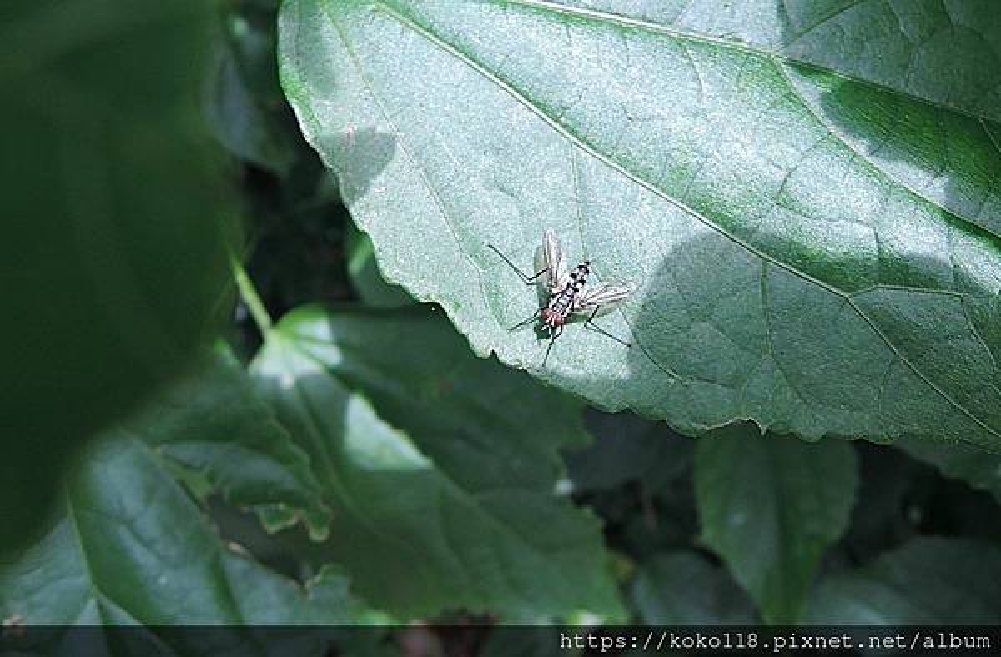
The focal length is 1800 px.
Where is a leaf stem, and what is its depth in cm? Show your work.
Position in the image: (251, 295)
Endpoints: (229, 252), (267, 332)
Size in pixels = sqrt((267 - 229)^2 + (332 - 252)^2) = 89 px
Physical size ≈ 1.1 cm
Depth = focal length * physical size / size in pixels = 1800 * 1.1 / 89 = 22.2 cm
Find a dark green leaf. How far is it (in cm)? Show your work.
Position in the image: (436, 466)
Endpoints: (286, 319), (606, 616)
Size in pixels = sqrt((606 - 286)^2 + (616 - 319)^2) = 437 px
Physical size ≈ 5.6 cm
Depth = focal length * physical size / size in pixels = 1800 * 5.6 / 437 = 23.1 cm
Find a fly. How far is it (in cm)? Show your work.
Position in the image: (566, 292)
Endpoints: (487, 244), (628, 342)
Size in pixels = sqrt((628 - 487)^2 + (342 - 244)^2) = 172 px
Physical size ≈ 1.7 cm
Depth = focal length * physical size / size in pixels = 1800 * 1.7 / 172 = 17.8 cm
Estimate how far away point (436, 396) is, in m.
0.231
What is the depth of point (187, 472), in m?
0.209
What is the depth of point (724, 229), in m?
0.175
